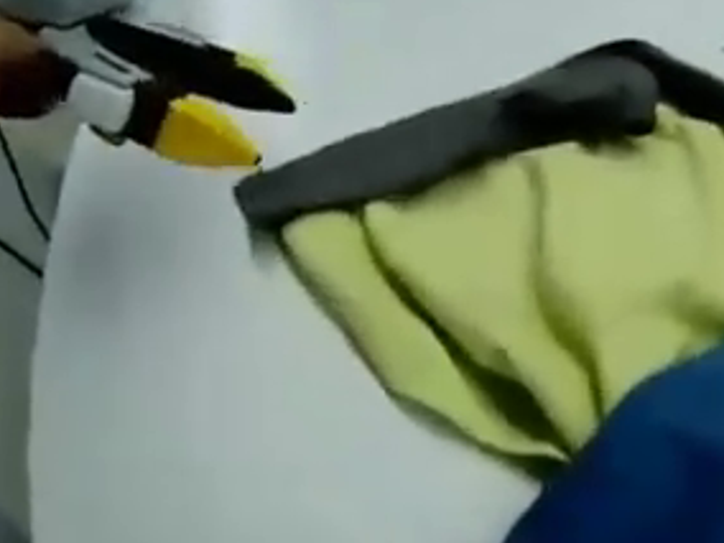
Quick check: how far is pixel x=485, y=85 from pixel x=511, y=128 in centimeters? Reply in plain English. It's about 8.6 centimeters.
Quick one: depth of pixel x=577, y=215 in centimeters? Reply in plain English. It's roughly 22.9 centimeters from the lens.
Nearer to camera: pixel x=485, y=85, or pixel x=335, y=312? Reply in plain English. Pixel x=335, y=312 is nearer.
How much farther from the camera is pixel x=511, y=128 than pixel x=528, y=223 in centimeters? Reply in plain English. Pixel x=511, y=128 is 5.2 centimeters farther back.
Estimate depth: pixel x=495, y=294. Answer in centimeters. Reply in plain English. About 20.9 centimeters from the camera.
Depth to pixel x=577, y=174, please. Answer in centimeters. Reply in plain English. It's roughly 25.2 centimeters from the lens.
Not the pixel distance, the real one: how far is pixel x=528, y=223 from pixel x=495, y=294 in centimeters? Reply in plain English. Looks like 4.7 centimeters.
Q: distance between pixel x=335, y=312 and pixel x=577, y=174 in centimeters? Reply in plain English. Estimated: 13.7 centimeters.
